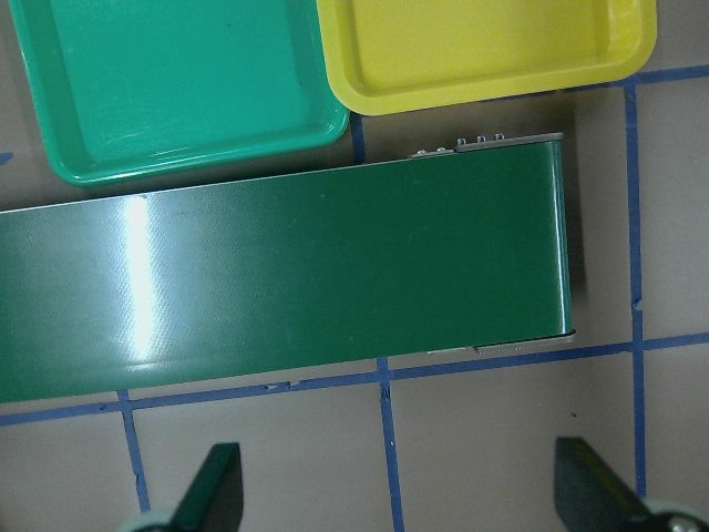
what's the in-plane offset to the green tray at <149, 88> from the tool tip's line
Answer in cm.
Shift it 18.8 centimeters left and 17.6 centimeters up.
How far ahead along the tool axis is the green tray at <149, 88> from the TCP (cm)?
29.5 centimeters.
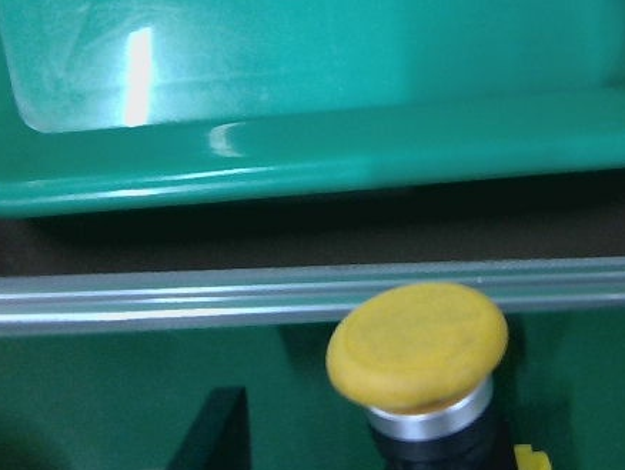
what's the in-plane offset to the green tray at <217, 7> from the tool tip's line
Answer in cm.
Shift it 6.8 centimeters left and 9.9 centimeters up.
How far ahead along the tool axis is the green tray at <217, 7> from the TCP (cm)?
5.8 centimeters.
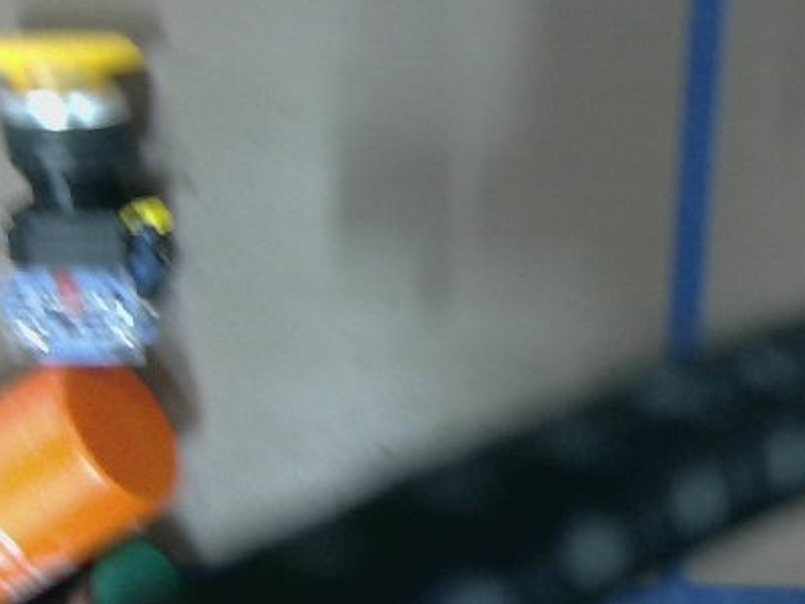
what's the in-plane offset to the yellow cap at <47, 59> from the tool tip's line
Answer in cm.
Shift it 11.9 centimeters left and 9.8 centimeters up.
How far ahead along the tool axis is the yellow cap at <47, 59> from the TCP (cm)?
6.8 centimeters.
